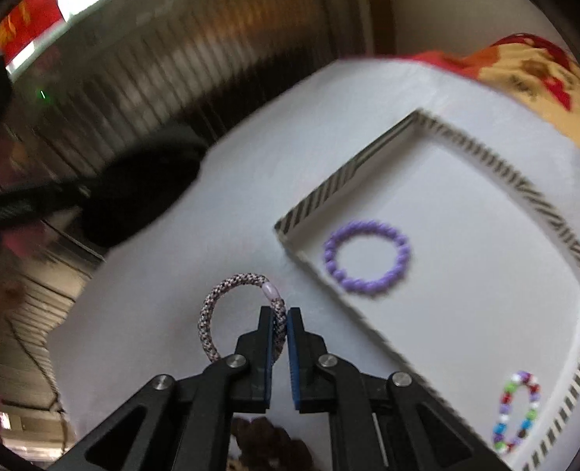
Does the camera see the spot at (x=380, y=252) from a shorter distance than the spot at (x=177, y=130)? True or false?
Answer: false
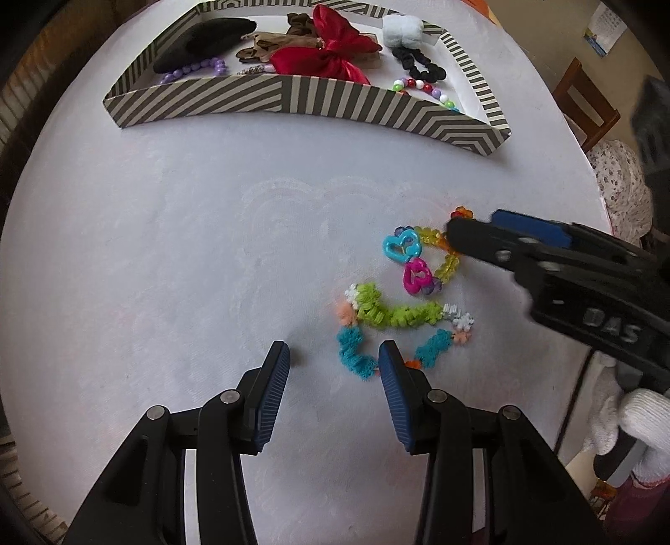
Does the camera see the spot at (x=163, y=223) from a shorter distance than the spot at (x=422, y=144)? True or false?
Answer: true
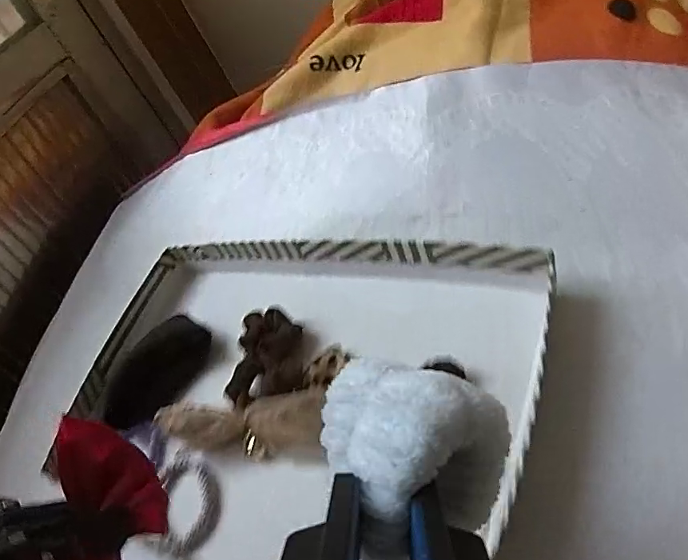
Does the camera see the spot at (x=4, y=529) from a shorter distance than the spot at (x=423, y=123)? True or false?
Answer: true
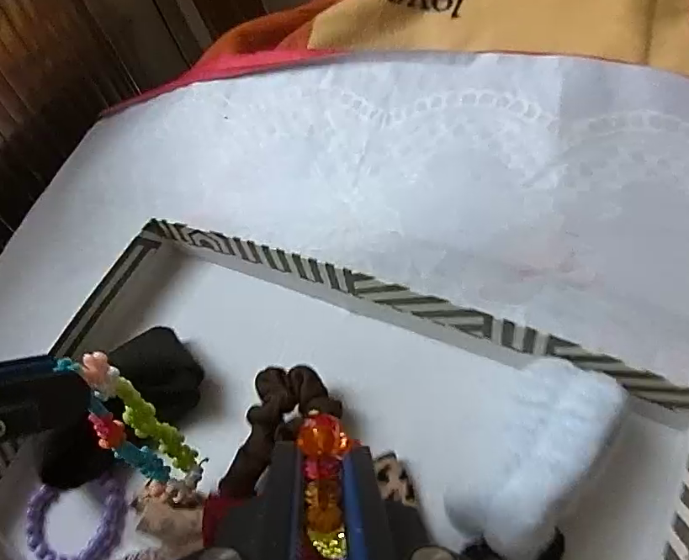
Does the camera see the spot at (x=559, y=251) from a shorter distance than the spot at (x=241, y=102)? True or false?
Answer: true
